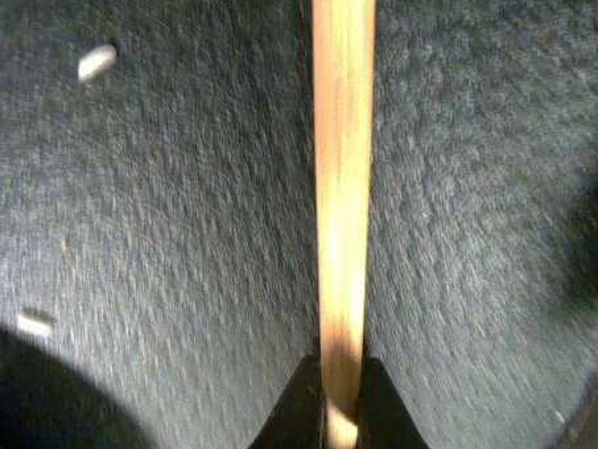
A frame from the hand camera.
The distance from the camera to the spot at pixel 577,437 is 10.5 cm.
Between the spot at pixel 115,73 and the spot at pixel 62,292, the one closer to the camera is the spot at pixel 115,73.
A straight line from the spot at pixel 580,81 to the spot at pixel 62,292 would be 10.8 cm long.
